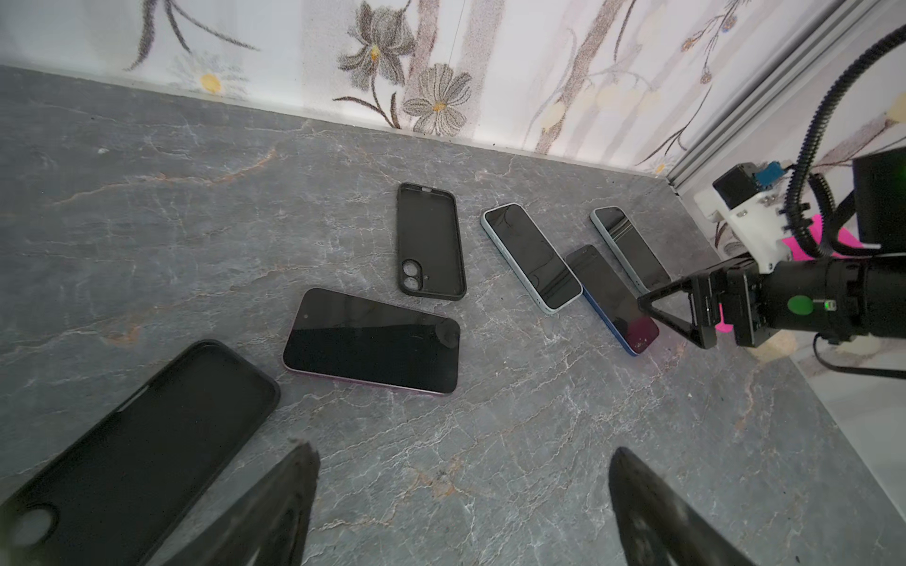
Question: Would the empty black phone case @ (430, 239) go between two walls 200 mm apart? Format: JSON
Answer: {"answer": true}

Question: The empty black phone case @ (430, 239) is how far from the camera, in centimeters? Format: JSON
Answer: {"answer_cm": 36.8}

